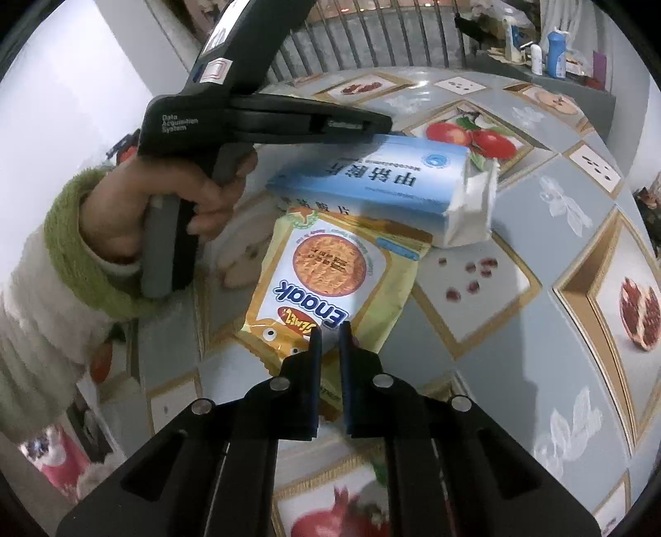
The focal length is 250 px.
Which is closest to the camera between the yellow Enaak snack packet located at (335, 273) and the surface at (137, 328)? yellow Enaak snack packet located at (335, 273)
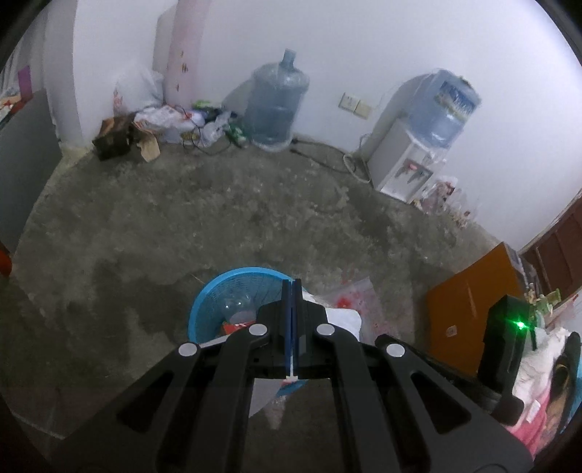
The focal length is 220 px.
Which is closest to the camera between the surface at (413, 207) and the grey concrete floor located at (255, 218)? grey concrete floor located at (255, 218)
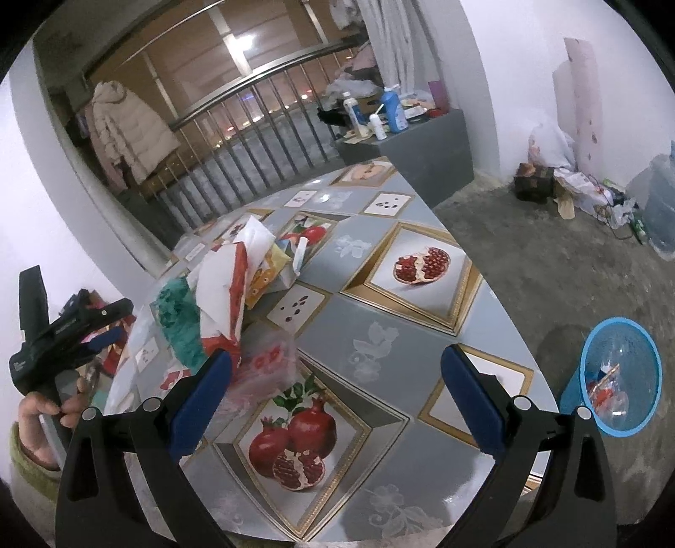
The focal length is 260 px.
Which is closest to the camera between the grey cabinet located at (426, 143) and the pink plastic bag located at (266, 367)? pink plastic bag
